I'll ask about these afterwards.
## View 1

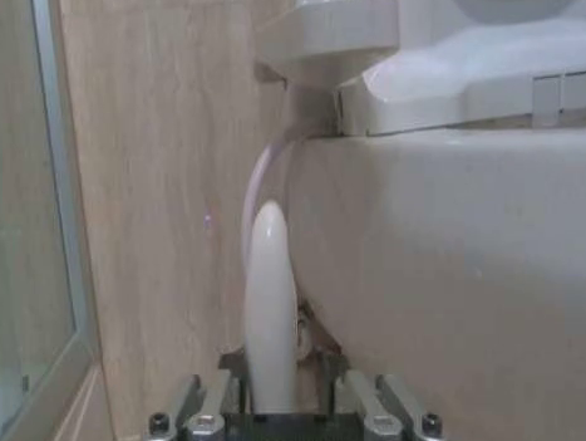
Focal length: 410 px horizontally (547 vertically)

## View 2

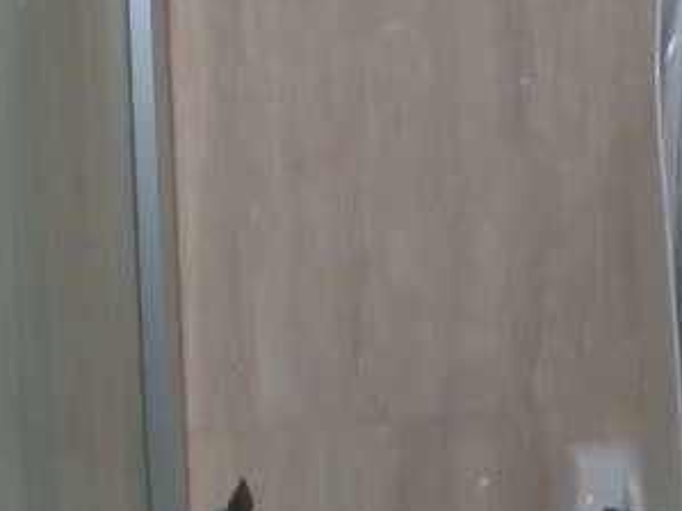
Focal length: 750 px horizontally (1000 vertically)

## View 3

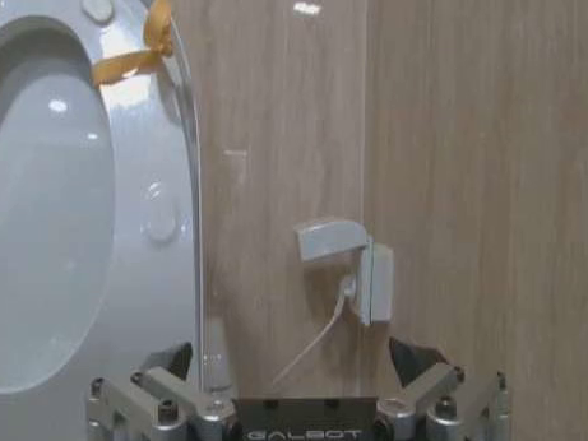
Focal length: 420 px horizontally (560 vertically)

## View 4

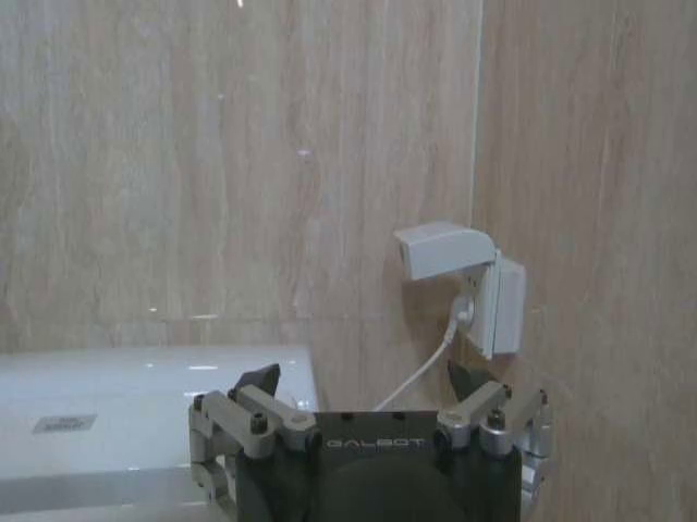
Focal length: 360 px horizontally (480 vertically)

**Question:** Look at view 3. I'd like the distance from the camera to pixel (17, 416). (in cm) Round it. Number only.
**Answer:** 36

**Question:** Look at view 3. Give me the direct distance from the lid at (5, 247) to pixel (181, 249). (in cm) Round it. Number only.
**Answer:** 22

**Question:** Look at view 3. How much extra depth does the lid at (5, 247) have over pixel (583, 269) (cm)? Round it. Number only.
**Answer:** 11

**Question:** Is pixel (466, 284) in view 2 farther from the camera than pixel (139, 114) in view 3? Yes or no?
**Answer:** Yes.

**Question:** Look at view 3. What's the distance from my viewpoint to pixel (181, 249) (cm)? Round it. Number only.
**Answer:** 39

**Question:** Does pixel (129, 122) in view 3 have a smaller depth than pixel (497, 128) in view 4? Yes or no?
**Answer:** Yes.

